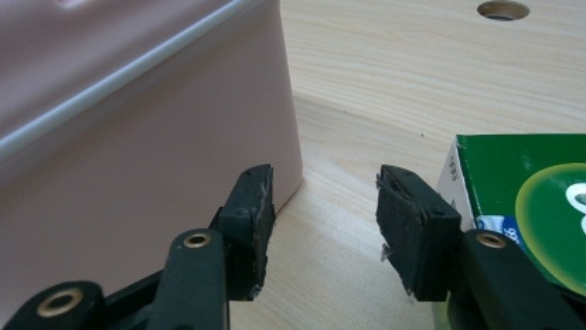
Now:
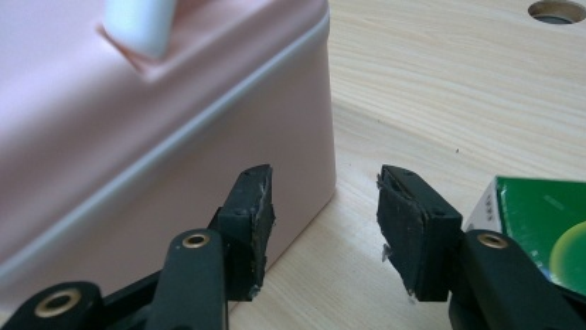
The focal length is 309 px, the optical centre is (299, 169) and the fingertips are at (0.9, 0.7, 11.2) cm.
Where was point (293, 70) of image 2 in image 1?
[244, 29]
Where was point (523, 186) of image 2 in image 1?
[484, 143]
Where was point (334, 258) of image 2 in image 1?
[304, 247]
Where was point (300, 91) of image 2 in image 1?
[254, 57]
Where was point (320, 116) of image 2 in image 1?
[279, 91]
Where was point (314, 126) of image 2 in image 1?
[274, 101]
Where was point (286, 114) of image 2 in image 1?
[240, 80]
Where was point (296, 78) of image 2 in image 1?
[248, 41]
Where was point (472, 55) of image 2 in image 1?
[429, 49]
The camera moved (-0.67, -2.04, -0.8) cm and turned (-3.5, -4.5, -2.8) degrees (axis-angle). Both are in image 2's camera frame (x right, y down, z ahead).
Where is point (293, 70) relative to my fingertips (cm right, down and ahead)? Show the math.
Match in image 1: (244, 29)
Lens distortion: small
Corrected for the turn = (244, 29) rotated by (3.5, 4.5, 2.8) degrees = (275, 5)
Parallax in y = 5 - 70 = -65 px
Pixels from centre = 5 - 169 = -164 px
Depth = (focal length * move down - pixels from centre * move ahead) / parallax = (309 * (-2.04) - (-164) * (-0.8)) / (-65) = (-630.36 - 131.2) / (-65) = -761.56 / (-65) = 11.7 cm
Right of the camera = (x - centre x) * depth / focal length = (293 - 299) * 11.7 / 309 = -0.2 cm
Down from the camera = (y - centre y) * depth / focal length = (70 - 169) * 11.7 / 309 = -3.7 cm
From the fingertips = (right, down, depth) - fingertips = (-0.2, -3.7, 11.7) - (0.9, 0.7, 11.2) = (-1.1, -4.4, 0.5) cm
Would closing now pinch that exact spot? no
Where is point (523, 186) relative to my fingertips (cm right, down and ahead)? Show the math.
Match in image 1: (484, 143)
Lens distortion: small
Corrected for the turn = (484, 143) rotated by (3.5, 4.5, 2.8) degrees = (522, 132)
Parallax in y = 132 - 186 = -54 px
Pixels from centre = 132 - 169 = -37 px
Depth = (focal length * move down - pixels from centre * move ahead) / parallax = (309 * (-2.04) - (-37) * (-0.8)) / (-54) = (-630.36 - 29.6) / (-54) = -659.96 / (-54) = 12.2 cm
Right of the camera = (x - centre x) * depth / focal length = (523 - 299) * 12.2 / 309 = 8.8 cm
Down from the camera = (y - centre y) * depth / focal length = (186 - 169) * 12.2 / 309 = 0.7 cm
From the fingertips = (right, down, depth) - fingertips = (8.8, 0.7, 12.2) - (0.9, 0.7, 11.2) = (7.9, 0.0, 1.0) cm
Would closing now pinch that exact spot? no
